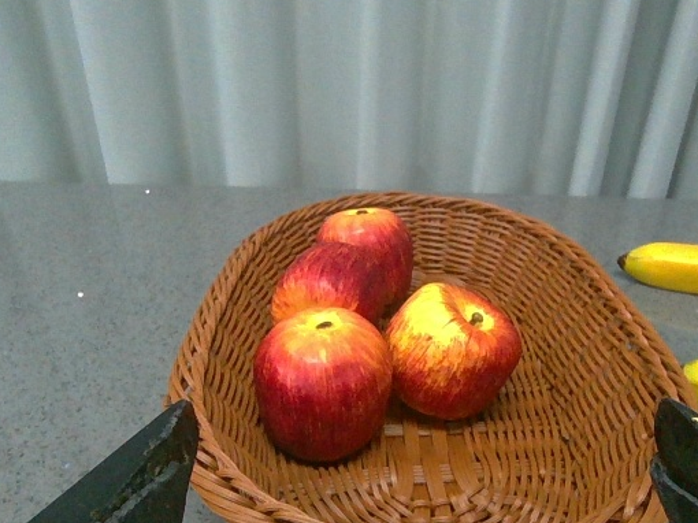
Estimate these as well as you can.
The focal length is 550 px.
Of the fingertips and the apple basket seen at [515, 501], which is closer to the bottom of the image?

The apple basket seen at [515, 501].

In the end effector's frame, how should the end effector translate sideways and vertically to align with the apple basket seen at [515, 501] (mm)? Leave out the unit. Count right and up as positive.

58, -135

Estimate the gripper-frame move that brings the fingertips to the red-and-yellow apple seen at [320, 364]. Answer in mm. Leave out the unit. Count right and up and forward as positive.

-29, -77, 114

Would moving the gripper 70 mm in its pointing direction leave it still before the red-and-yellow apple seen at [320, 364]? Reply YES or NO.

YES.

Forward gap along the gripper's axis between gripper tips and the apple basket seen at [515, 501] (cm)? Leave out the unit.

8.8

